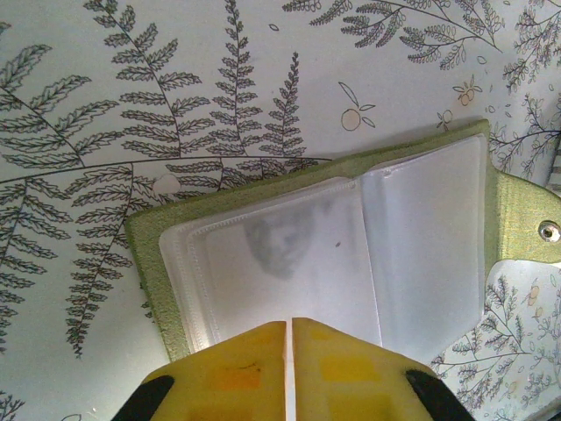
i need the depth for point 97,333
[a] 21 centimeters
[b] 10 centimeters
[b]

How much further from the camera does point 395,112 appear to be than point 156,60?
[a] 1 centimeter
[b] 2 centimeters
[c] 4 centimeters
[c]

The green card holder located at 333,238 — depth?
[a] 61 centimeters
[b] 35 centimeters
[c] 20 centimeters
[d] 11 centimeters
[d]

Find the depth of point 252,89.
[a] 5 centimeters
[b] 20 centimeters
[c] 10 centimeters
[c]

Calculate the distance from point 529,23 to the green card holder located at 333,238.
[a] 26 centimeters
[b] 15 centimeters
[b]

Estimate the camera's range to point 529,23.
[a] 16 centimeters
[b] 56 centimeters
[c] 30 centimeters
[a]

